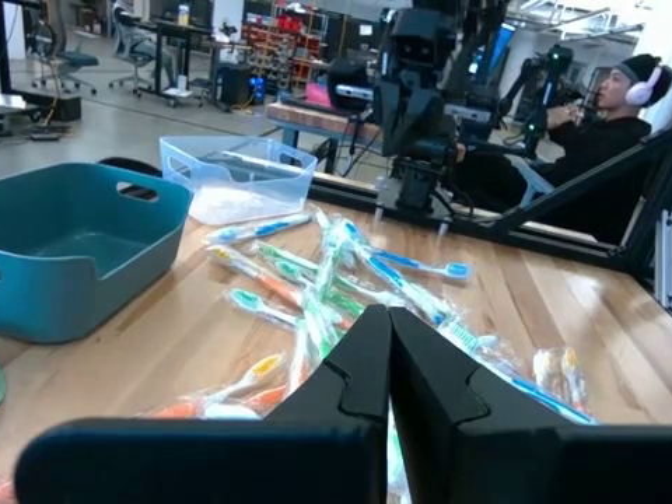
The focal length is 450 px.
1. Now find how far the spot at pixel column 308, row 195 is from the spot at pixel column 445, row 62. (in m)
0.361 metres
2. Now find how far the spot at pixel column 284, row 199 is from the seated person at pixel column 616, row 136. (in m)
1.584 metres
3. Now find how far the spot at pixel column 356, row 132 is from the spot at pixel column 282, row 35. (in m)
3.798 metres
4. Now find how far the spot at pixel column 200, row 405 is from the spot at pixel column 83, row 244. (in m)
0.269 metres
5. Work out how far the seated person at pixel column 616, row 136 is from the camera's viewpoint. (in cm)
169.8 centimetres
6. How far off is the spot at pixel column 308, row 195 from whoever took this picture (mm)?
774 millimetres
